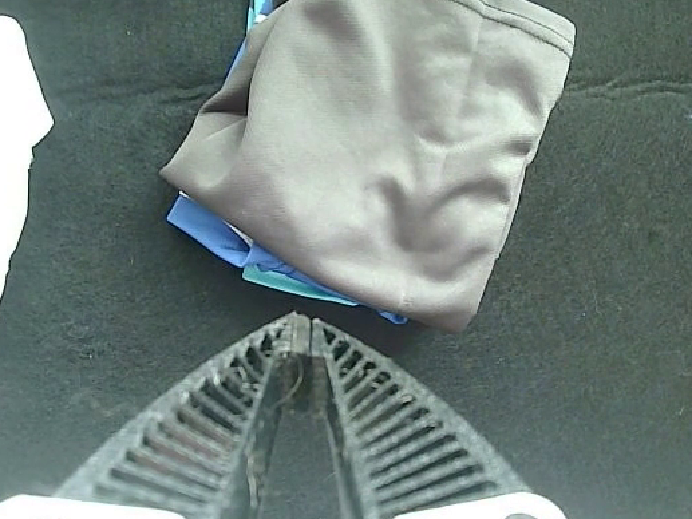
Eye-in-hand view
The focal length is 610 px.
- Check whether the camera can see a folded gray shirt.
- Yes.
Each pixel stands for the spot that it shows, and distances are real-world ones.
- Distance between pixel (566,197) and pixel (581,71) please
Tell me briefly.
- That's roughly 88 mm.
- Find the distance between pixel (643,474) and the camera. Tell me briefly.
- It's roughly 399 mm from the lens.
